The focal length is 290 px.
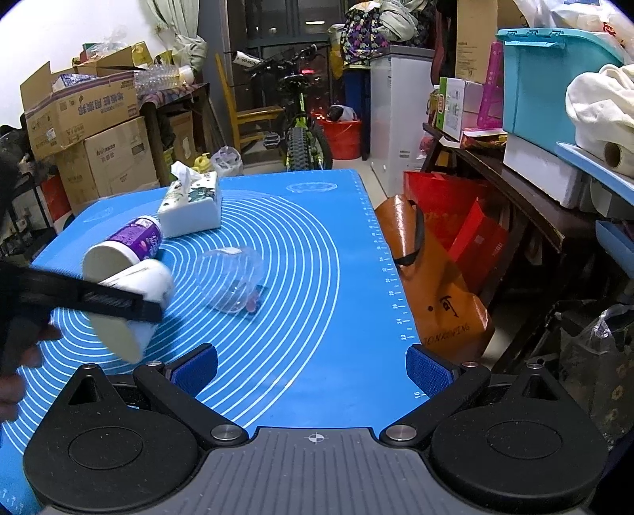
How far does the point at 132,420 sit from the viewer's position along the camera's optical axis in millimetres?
53

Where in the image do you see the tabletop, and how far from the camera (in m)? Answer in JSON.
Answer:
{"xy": [317, 277], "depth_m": 0.320}

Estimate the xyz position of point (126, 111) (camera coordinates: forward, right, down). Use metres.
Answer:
(0.937, -0.814, -0.720)

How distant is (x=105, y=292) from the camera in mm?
141

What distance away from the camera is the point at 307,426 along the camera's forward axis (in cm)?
19.1

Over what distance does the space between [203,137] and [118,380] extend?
2.068 metres

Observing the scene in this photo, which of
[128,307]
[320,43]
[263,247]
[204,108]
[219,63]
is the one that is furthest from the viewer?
[320,43]

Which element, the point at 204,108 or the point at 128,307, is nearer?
the point at 128,307

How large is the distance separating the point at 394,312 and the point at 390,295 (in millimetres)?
24

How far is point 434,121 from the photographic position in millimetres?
970

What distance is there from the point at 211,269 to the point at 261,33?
3133 mm

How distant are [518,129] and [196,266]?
706 millimetres

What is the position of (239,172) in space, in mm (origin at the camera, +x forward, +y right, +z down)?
(1840, -507, -702)

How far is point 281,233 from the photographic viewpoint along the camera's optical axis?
0.398m

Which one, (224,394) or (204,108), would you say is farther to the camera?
(204,108)

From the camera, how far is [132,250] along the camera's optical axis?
283mm

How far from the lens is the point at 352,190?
50.6 centimetres

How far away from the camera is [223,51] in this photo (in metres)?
1.728
